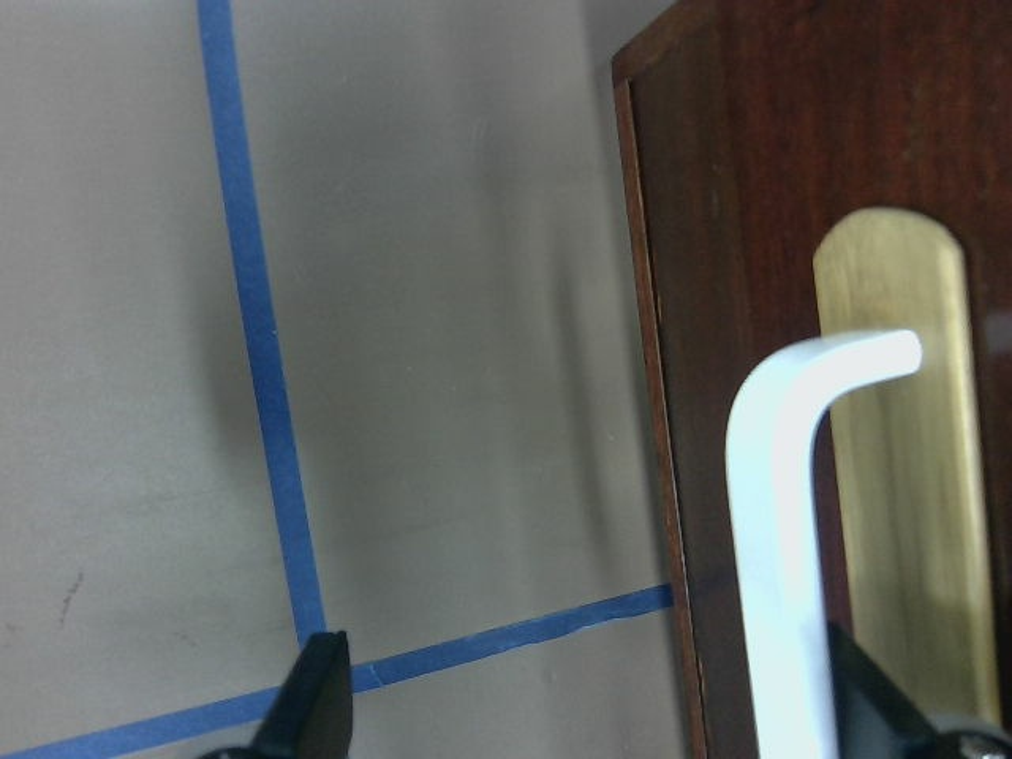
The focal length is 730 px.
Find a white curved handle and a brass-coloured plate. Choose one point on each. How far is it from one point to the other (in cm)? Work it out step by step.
White curved handle: pixel (785, 396), depth ≈ 13.7 cm
Brass-coloured plate: pixel (887, 261), depth ≈ 15.7 cm
Difference in the image plane ≈ 4.1 cm
Depth difference = 15.7 - 13.7 = 2.0 cm
Straight-line distance = √(difference in the image plane² + depth difference²) = √(4.1² + 2.0²) = 4.6 cm
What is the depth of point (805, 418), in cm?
13.9
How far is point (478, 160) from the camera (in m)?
0.266
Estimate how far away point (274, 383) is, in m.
0.248
